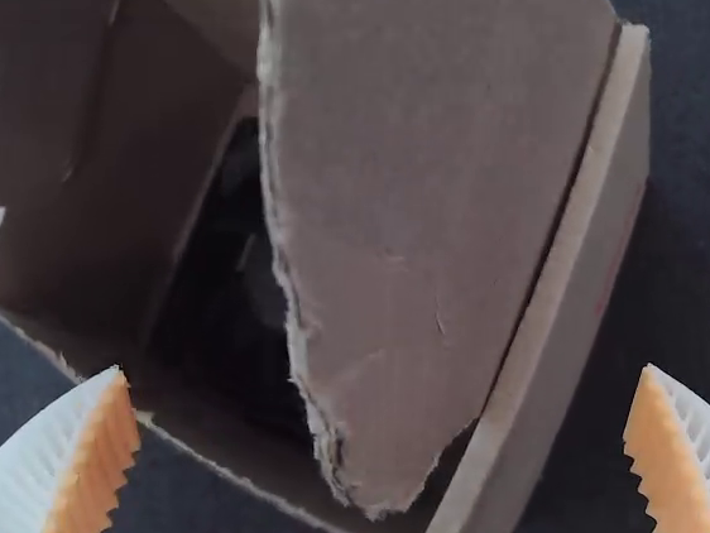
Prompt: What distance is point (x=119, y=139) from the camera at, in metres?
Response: Approximately 0.227 metres.

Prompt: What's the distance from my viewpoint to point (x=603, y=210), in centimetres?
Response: I'd say 14.7 centimetres.

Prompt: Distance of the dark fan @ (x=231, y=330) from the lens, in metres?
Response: Around 0.251 metres.

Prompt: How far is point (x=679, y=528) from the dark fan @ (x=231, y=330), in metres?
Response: Looks like 0.186 metres.

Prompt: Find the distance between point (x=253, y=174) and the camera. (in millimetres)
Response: I'd estimate 264 millimetres.

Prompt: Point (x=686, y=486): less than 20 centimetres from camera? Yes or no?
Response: yes

